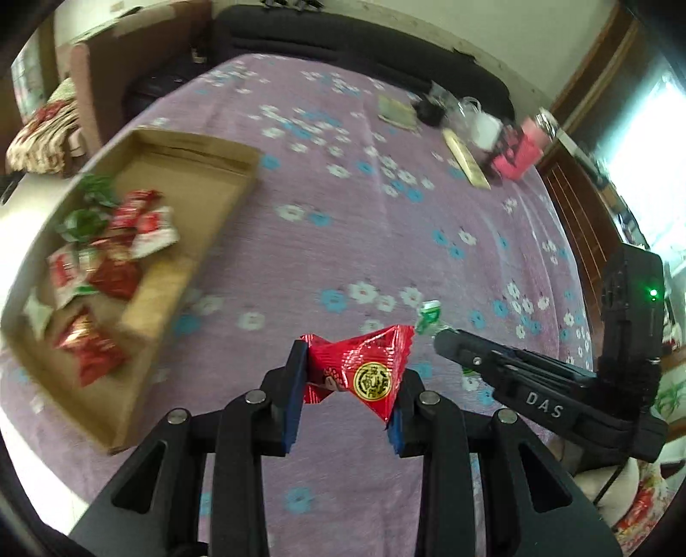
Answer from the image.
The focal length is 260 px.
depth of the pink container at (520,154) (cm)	38.1
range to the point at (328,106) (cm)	38.8
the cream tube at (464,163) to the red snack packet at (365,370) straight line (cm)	44.0
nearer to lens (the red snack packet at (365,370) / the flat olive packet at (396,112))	red snack packet
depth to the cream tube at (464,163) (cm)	39.1
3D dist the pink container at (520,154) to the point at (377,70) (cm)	105.1
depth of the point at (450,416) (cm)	6.6
